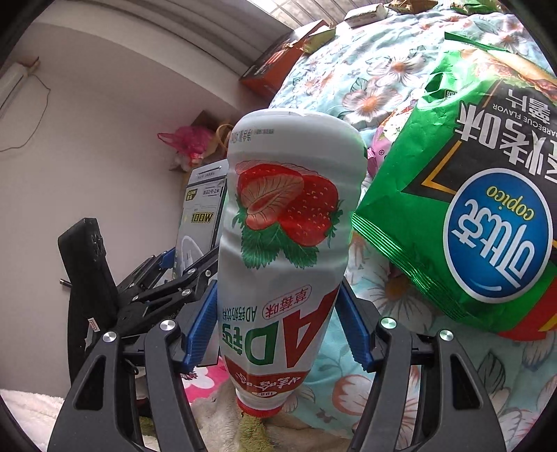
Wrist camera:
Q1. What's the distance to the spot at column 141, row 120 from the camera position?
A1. 113.7 cm

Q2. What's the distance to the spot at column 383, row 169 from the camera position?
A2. 12.0 cm

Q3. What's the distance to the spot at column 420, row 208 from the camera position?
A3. 9.1 cm

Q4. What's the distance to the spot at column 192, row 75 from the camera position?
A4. 90.4 cm

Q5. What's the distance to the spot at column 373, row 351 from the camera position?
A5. 6.3 cm

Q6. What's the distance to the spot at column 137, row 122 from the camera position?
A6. 112.5 cm

